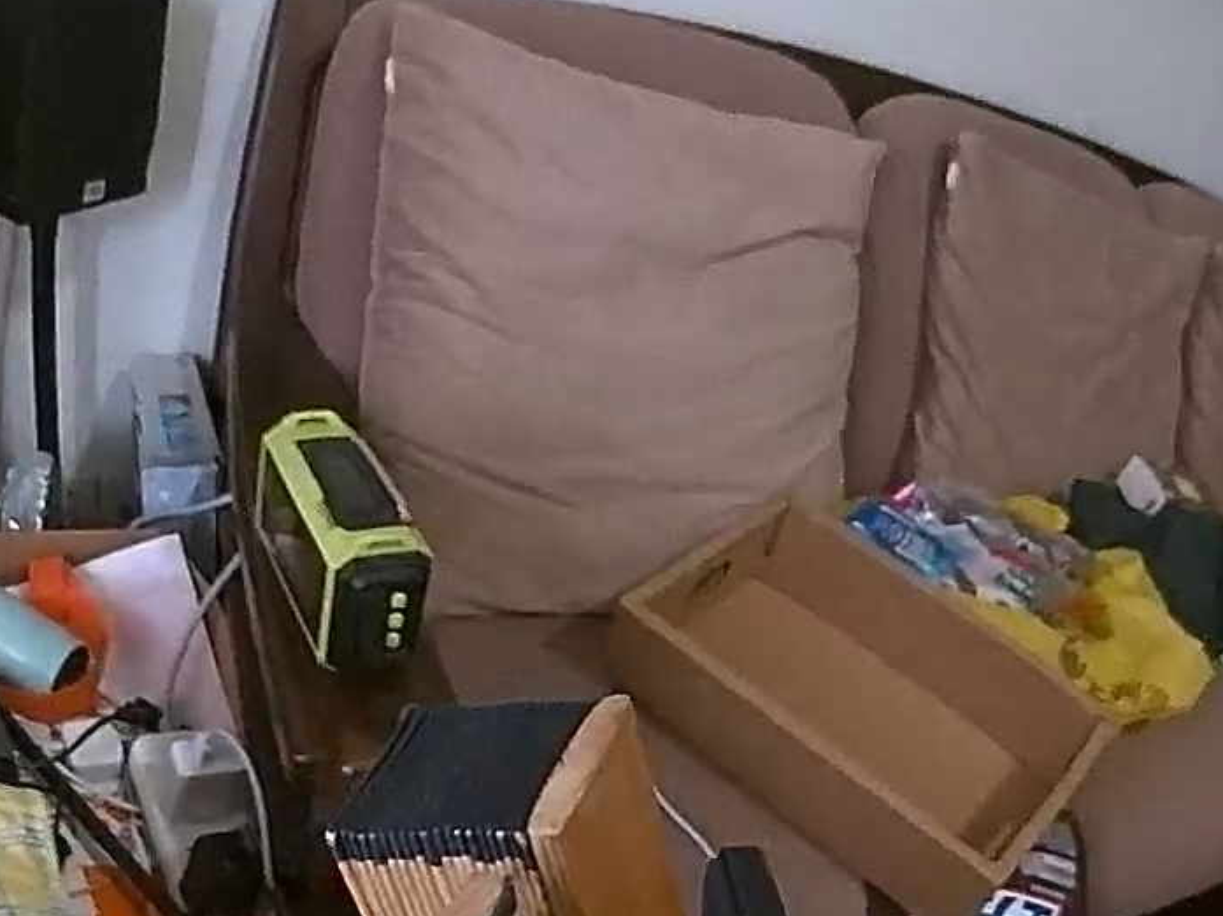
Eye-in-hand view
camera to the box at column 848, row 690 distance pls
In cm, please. Approximately 93.0 centimeters.
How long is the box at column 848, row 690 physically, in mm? 383 millimeters or so.
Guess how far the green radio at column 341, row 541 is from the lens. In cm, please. Its depth is about 57.1 centimeters.
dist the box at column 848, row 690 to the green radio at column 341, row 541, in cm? Best guess: 52.3 centimeters.
